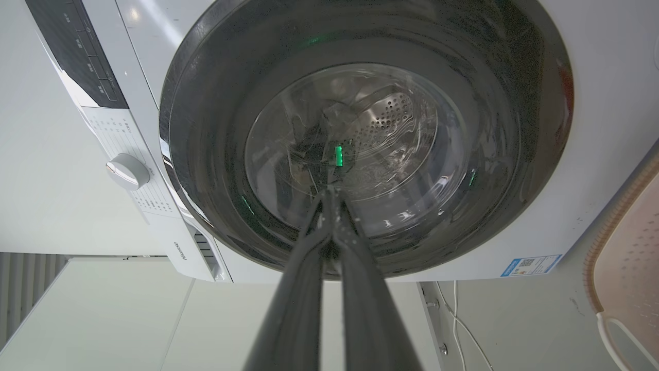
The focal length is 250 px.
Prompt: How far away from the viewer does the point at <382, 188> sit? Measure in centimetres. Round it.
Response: Somewhere near 42 cm.

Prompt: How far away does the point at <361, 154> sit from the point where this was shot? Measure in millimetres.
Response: I'd say 385 mm.

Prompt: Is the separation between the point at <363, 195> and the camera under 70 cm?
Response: yes

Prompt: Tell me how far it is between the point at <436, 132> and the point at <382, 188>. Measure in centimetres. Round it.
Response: Straight line: 13 cm.

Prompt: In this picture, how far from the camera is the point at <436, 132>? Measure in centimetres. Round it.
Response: Looks like 33 cm.

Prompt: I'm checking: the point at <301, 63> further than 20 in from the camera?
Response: no

